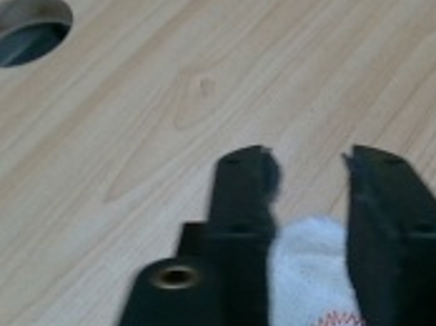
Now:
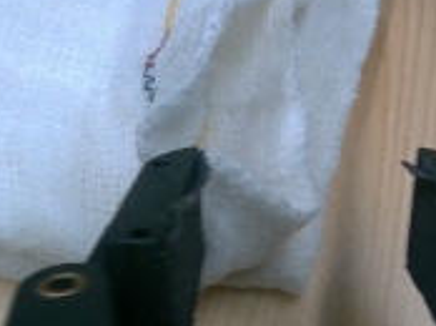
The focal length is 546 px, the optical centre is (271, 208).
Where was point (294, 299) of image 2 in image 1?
out of view
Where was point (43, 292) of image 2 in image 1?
on the gripper
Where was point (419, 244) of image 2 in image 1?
on the gripper
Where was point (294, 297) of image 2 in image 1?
out of view
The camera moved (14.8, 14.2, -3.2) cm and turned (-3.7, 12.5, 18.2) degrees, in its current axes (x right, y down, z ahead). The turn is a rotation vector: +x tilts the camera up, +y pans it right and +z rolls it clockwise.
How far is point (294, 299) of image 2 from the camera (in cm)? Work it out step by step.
Match in image 1: out of view, so can't triangulate
Depth ≈ 12.7 cm
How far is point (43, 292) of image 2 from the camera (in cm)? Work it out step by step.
Match in image 1: it moves with the camera, so can't triangulate
Depth ≈ 7.2 cm
